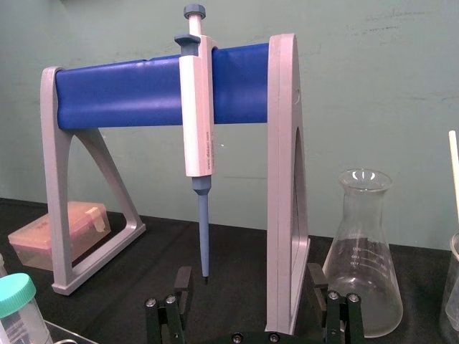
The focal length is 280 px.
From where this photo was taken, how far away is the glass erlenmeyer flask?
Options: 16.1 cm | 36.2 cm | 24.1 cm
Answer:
24.1 cm
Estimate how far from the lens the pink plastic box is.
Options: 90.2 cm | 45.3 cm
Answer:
45.3 cm
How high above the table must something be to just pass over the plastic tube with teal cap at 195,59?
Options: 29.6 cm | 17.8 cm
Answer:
29.6 cm
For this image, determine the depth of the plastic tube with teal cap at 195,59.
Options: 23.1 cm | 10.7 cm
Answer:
23.1 cm
